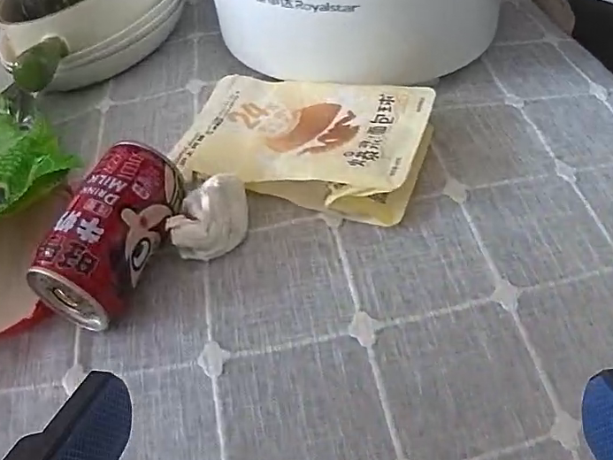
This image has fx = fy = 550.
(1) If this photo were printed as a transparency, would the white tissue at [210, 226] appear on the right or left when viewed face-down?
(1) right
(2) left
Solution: 1
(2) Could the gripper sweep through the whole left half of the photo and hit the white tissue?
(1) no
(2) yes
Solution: 2
